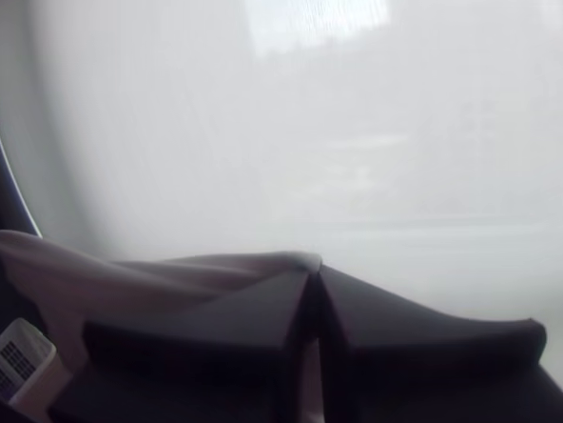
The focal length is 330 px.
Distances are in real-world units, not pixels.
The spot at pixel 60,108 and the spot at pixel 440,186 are 0.711 m apart.
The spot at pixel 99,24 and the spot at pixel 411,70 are 0.510 m apart.
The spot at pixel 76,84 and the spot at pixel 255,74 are 0.375 m apart.
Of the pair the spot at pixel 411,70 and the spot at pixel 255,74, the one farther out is the spot at pixel 255,74.
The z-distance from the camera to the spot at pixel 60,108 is 0.537 m.
